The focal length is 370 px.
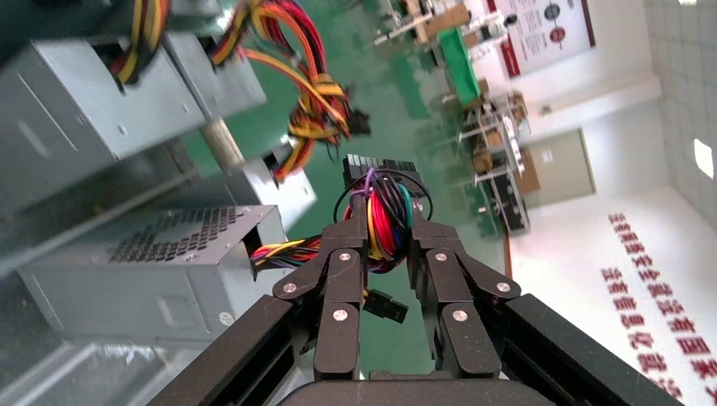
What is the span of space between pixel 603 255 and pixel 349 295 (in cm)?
740.1

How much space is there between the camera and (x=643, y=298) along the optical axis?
5511 millimetres

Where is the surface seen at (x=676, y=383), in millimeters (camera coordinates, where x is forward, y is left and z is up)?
(4704, -4062, -2271)

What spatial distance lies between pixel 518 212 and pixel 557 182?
91.8 centimetres

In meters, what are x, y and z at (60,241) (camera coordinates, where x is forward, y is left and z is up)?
(0.290, 0.239, -0.027)

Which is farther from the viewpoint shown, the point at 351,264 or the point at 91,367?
the point at 91,367

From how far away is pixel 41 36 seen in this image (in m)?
0.23

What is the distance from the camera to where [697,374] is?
4.68 meters

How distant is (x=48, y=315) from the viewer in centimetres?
27.3

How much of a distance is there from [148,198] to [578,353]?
37.6 cm

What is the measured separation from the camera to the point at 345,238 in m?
0.13

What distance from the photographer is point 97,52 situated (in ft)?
0.69

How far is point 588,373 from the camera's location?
74 millimetres

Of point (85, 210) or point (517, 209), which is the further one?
point (517, 209)

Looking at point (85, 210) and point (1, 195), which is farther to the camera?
point (85, 210)

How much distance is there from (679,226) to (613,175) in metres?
1.30

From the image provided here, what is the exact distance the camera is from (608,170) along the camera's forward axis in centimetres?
671.9
